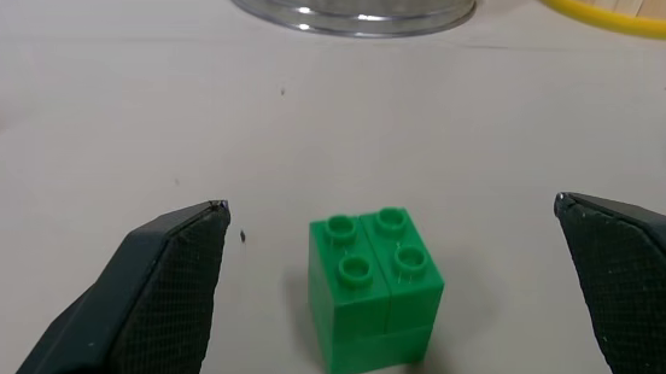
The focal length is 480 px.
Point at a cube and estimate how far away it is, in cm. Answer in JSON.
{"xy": [375, 288], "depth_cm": 12.0}
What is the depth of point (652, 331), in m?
0.071
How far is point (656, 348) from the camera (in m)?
0.070
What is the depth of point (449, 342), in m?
0.147
